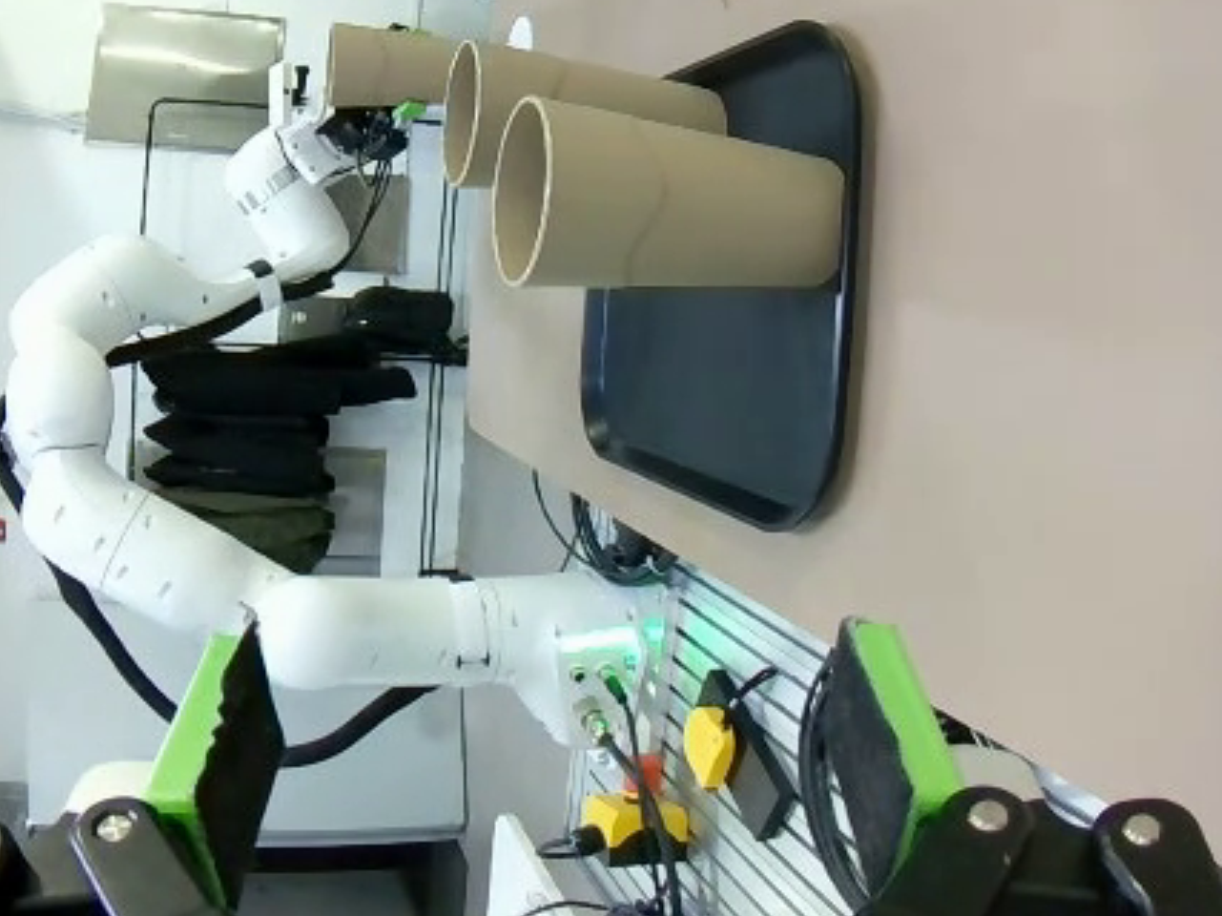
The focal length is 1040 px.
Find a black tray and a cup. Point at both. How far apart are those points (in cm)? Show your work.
Black tray: pixel (711, 385), depth ≈ 61.6 cm
Cup: pixel (611, 198), depth ≈ 43.2 cm
Difference in the image plane ≈ 11.2 cm
Depth difference = 61.6 − 43.2 = 18.4 cm
Straight-line distance = √(difference in the image plane² + depth difference²) = √(11.2² + 18.4²) = 21.5 cm
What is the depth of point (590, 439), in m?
0.758
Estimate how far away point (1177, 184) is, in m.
0.293
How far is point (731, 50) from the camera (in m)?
0.574
